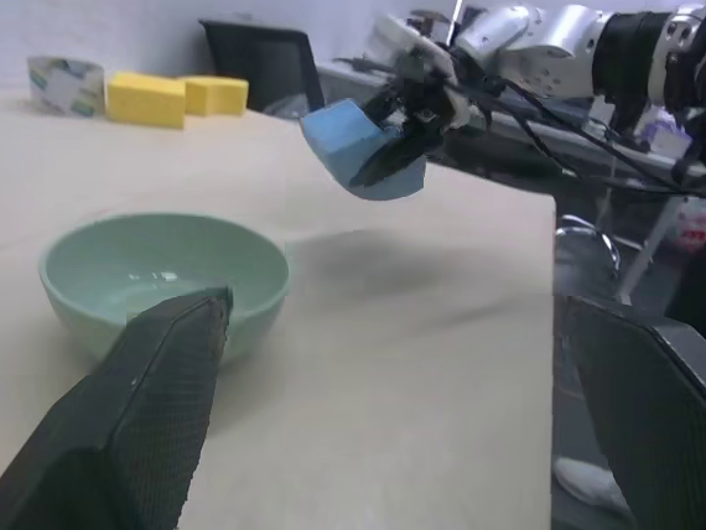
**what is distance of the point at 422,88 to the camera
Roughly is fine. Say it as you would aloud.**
thirty-seven centimetres

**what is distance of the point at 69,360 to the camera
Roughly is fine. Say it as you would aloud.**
twenty-six centimetres

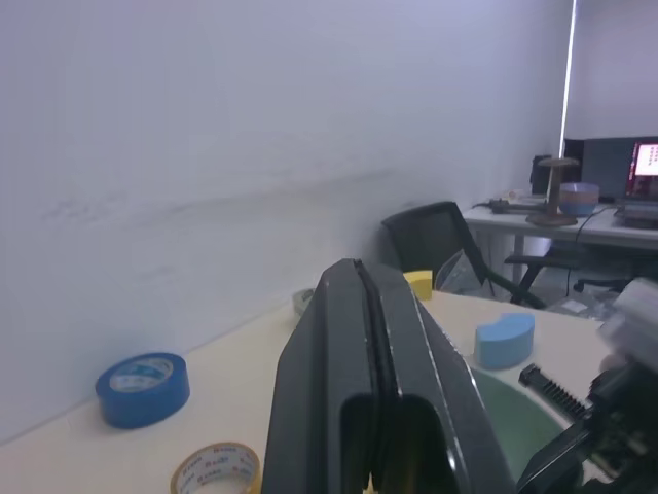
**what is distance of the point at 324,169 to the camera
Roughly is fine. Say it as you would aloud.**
eighty-seven centimetres

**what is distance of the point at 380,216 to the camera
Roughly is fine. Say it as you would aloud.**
one hundred five centimetres

